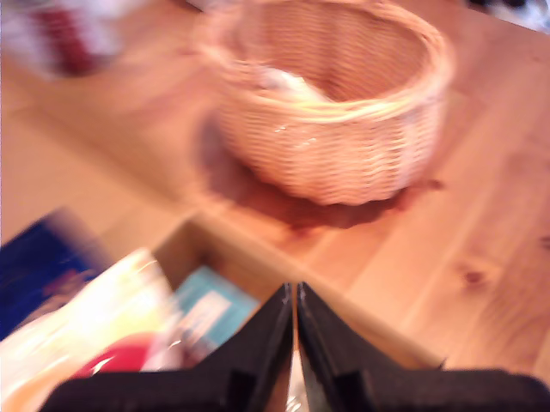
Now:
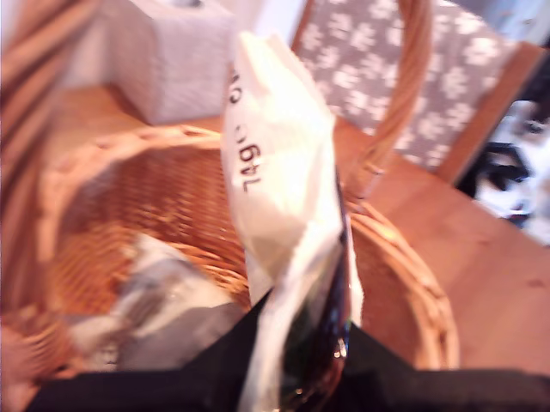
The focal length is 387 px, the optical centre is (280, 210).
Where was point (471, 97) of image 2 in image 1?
out of view
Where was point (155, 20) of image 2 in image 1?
out of view
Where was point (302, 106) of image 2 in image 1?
out of view
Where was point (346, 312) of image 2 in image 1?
moved
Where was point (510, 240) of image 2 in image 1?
[512, 32]
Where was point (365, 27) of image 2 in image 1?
out of view
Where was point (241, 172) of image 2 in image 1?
out of view
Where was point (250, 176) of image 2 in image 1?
out of view
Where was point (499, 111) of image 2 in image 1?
out of view
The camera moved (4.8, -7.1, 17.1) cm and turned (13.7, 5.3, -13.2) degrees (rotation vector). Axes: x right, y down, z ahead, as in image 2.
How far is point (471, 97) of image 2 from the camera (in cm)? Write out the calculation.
Same point in image 1: out of view, so can't triangulate
Depth by eye ≈ 45.1 cm
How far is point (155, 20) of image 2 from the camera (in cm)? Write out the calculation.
Same point in image 1: out of view, so can't triangulate
Depth by eye ≈ 37.6 cm
